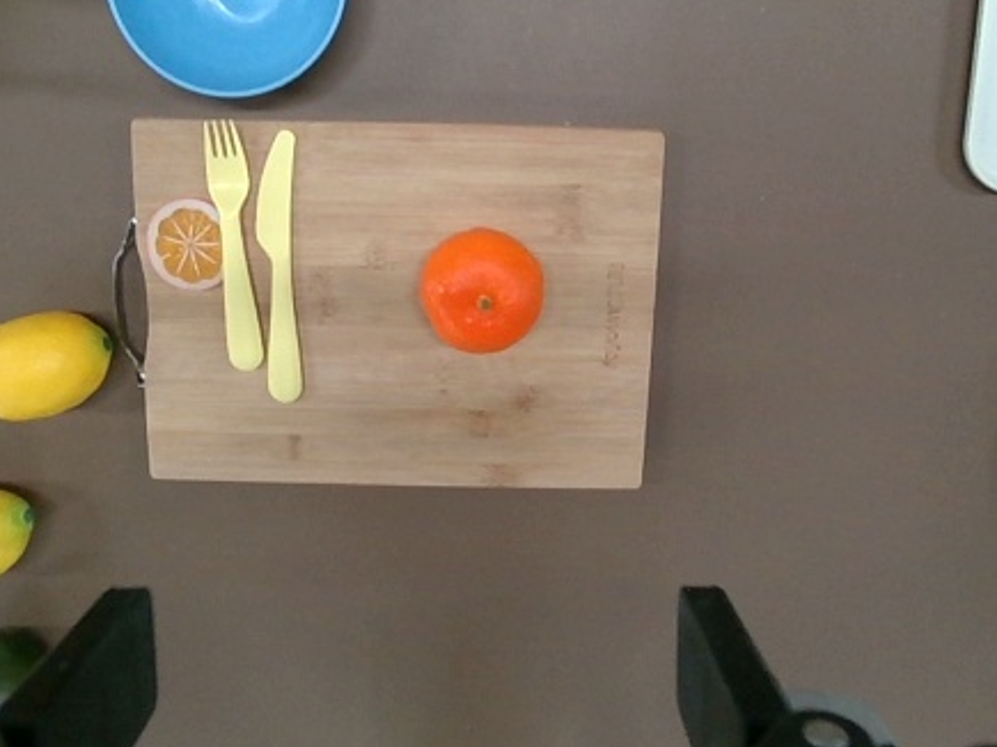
[INFO] the orange at 480,289 vertical misalignment, end effector frame: up: 2.1 cm
[INFO] TCP to the orange at 480,289 along tool axis: 34.9 cm
[INFO] gripper lateral delta to the orange at 480,289: right: 1.3 cm
